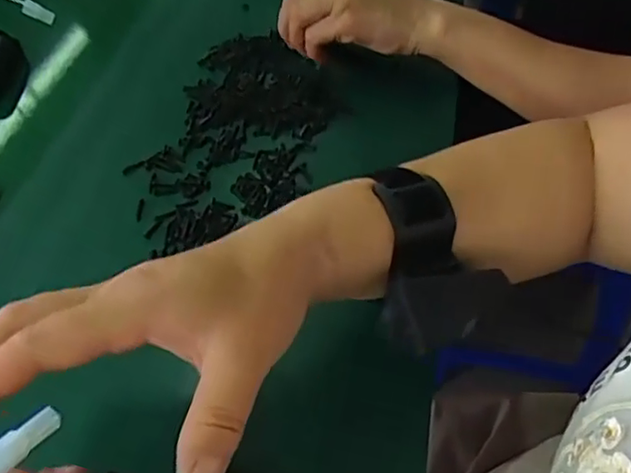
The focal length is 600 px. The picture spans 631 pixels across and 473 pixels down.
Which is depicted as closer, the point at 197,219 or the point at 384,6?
the point at 197,219

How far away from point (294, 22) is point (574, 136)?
258mm

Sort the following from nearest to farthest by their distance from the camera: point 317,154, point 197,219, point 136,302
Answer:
point 136,302
point 197,219
point 317,154

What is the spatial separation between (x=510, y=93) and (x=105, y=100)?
54.3 centimetres

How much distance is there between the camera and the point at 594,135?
1.082 feet

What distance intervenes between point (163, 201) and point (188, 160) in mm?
41

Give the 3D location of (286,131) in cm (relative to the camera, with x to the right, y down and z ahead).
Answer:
(-2.1, -8.0, 46.2)

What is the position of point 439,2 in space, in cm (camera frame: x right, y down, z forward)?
(10.1, -19.0, 47.1)

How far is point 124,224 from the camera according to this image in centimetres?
42.3

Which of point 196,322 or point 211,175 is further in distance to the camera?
point 211,175

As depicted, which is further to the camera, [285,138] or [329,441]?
[329,441]

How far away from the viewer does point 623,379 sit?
23.5cm

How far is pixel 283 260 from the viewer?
25.4cm

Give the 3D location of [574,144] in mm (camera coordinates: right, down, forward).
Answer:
(151, -54, 330)

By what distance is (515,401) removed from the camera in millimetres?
487

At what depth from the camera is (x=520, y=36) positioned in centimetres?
45.5

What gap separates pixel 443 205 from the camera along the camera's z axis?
0.29 meters

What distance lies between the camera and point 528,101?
46.4 centimetres

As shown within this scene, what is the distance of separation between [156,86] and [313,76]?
13.16 inches

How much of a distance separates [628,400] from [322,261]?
0.456ft

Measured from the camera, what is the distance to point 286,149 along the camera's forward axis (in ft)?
1.49

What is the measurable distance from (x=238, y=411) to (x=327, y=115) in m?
0.30

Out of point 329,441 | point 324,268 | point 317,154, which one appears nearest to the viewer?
point 324,268
